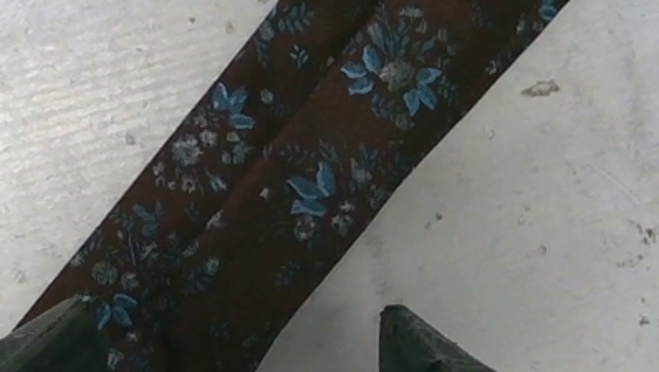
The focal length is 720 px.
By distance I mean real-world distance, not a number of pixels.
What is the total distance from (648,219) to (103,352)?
0.160 meters

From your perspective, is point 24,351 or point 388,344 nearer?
point 24,351

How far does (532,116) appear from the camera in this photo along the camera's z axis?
211mm

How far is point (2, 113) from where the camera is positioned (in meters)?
0.180

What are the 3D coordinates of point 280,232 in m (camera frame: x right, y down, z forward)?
(-0.013, 0.012, 0.186)

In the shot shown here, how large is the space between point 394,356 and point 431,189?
8.3 centimetres

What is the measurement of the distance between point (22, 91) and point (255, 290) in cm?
8.0

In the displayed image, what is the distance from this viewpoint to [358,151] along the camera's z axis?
0.619ft

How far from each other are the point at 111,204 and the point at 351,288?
0.228 ft

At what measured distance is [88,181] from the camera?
185mm

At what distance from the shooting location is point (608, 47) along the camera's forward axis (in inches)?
8.48

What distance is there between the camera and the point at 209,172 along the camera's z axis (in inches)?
7.34

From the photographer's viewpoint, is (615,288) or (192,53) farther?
(615,288)

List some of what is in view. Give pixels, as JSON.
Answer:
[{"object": "tie", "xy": [341, 111]}]

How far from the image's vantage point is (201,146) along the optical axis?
0.186 m

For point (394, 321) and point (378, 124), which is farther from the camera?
point (378, 124)

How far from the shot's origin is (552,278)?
212 millimetres

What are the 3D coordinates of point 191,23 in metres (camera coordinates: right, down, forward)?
(-0.037, -0.043, 0.190)
